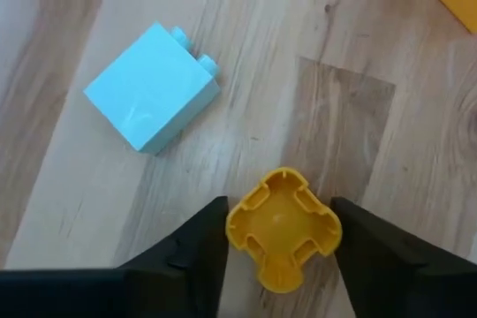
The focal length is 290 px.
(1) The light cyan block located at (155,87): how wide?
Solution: 0.038 meters.
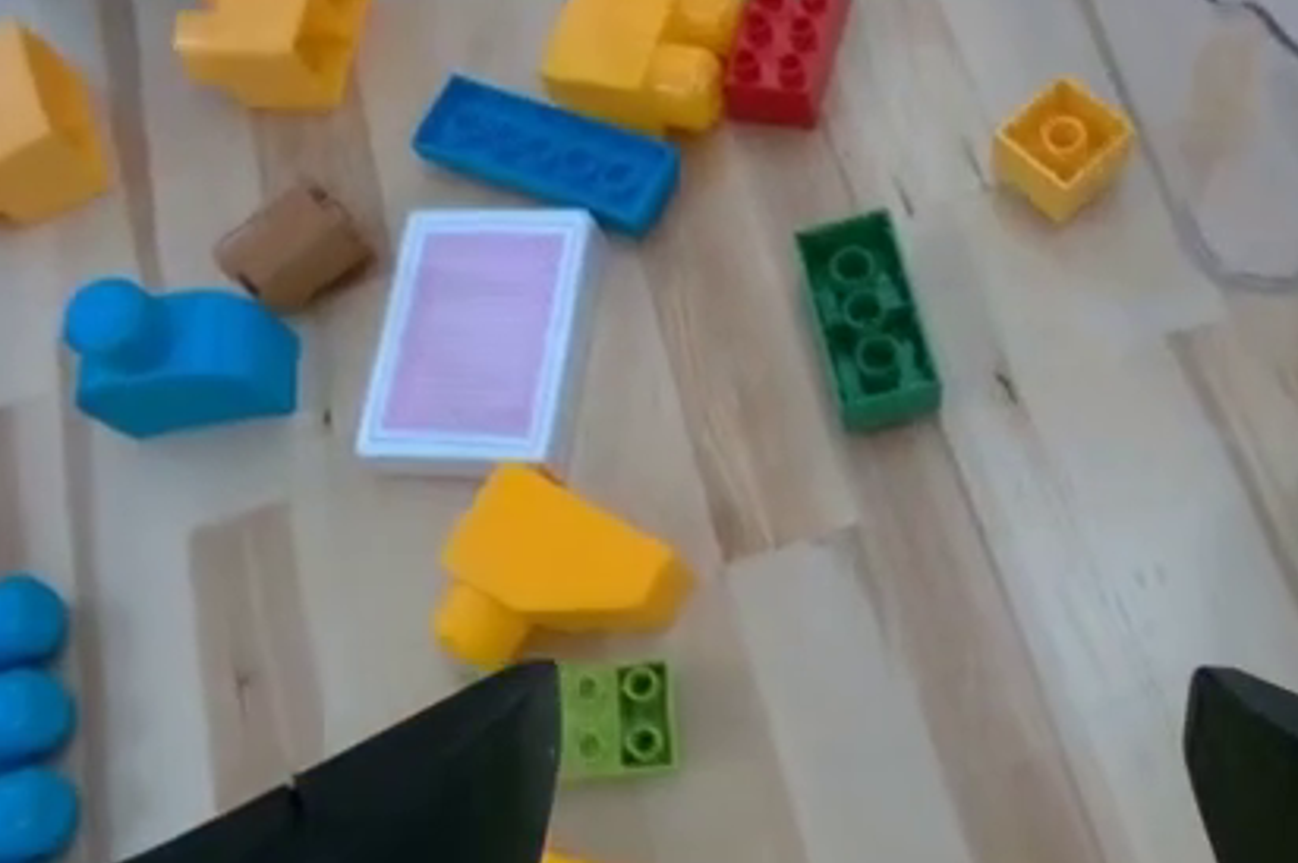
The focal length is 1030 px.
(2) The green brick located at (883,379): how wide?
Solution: 0.030 meters.
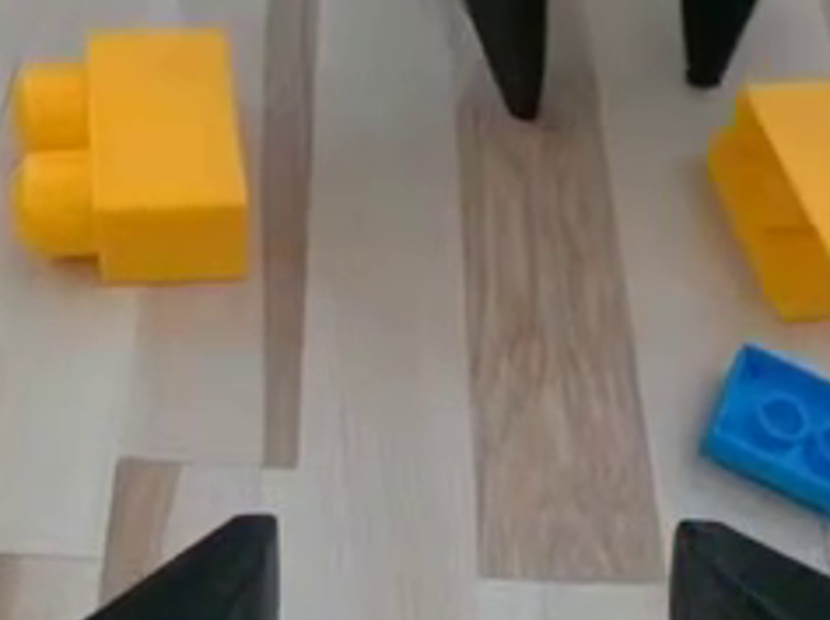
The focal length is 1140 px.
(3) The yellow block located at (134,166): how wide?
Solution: 0.055 meters.
